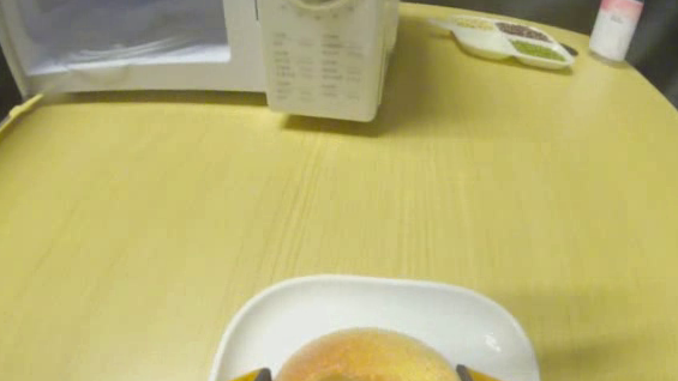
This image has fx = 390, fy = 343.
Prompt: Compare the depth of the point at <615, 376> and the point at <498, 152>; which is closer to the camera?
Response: the point at <615, 376>

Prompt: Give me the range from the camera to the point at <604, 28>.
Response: about 16.9 in

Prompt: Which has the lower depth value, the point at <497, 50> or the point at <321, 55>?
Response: the point at <321, 55>

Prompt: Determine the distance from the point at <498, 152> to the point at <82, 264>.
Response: about 11.7 in

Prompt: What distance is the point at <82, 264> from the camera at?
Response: about 7.7 in

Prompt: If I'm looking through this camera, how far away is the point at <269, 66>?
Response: about 9.8 in

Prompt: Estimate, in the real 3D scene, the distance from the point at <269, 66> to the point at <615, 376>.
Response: about 11.8 in

